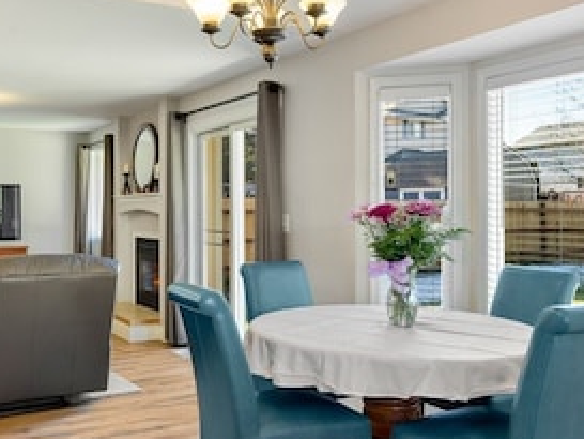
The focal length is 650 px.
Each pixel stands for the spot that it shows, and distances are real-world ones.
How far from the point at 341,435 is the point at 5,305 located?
233cm

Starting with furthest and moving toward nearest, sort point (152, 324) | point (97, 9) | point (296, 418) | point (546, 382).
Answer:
point (152, 324) > point (97, 9) > point (296, 418) > point (546, 382)

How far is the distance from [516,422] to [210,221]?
4.35m

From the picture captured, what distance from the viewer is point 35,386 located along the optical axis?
392 centimetres

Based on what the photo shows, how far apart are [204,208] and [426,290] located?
2658mm

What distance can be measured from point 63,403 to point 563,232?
318 centimetres

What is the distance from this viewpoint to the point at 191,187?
611cm

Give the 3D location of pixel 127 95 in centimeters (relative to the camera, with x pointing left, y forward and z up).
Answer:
(156, 597, 117)

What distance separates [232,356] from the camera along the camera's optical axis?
223cm

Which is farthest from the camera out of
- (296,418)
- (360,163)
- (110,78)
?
(110,78)

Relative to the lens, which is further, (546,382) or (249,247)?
(249,247)

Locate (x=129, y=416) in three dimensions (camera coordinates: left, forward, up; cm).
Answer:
(101, 393, -121)

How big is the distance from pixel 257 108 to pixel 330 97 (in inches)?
26.2

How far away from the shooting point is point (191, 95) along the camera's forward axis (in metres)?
6.01

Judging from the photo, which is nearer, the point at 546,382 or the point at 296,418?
the point at 546,382

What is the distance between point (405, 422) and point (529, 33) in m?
2.01

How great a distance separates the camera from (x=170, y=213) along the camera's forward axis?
603 cm

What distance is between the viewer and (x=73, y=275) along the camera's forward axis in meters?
3.95

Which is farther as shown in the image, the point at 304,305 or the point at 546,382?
the point at 304,305

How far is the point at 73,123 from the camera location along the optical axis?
775 cm

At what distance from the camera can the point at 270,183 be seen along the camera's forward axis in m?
4.65

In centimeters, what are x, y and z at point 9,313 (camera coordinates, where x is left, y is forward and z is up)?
(170, 376, -56)

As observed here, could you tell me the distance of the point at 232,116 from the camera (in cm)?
539
